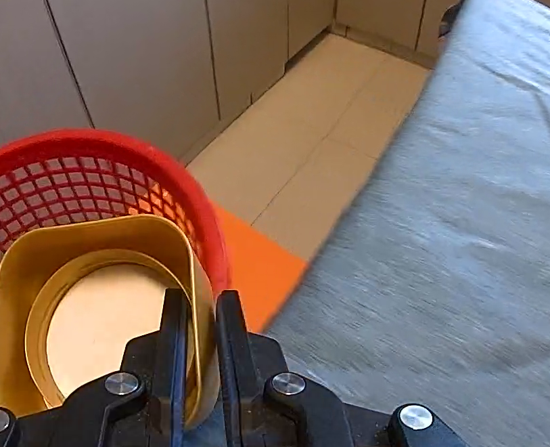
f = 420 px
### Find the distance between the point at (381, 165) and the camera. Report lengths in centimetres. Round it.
Somewhere near 22 cm.

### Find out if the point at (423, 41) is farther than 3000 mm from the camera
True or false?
false

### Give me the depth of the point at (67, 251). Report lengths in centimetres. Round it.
Estimated at 12 cm.

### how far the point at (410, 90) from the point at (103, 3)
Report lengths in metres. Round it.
Around 1.12 m, point to point.

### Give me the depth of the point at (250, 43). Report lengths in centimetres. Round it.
About 112 cm from the camera.

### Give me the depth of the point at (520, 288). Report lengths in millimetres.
182 mm from the camera.

